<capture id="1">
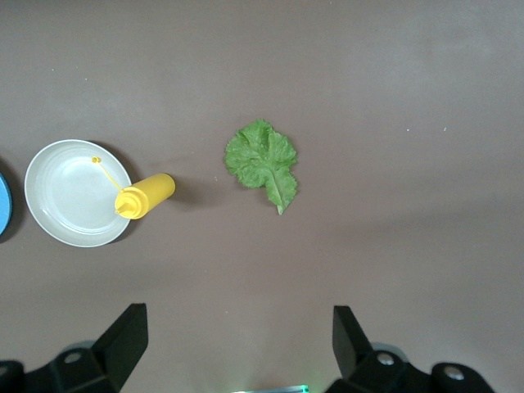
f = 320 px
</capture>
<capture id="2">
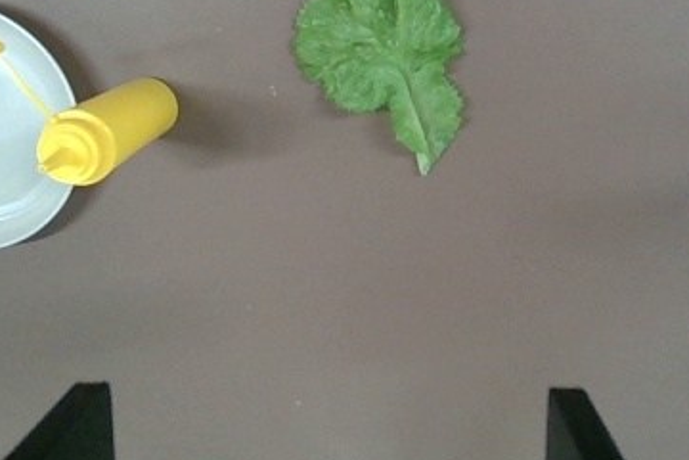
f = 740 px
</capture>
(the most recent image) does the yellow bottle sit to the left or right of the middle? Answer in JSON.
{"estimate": "left"}

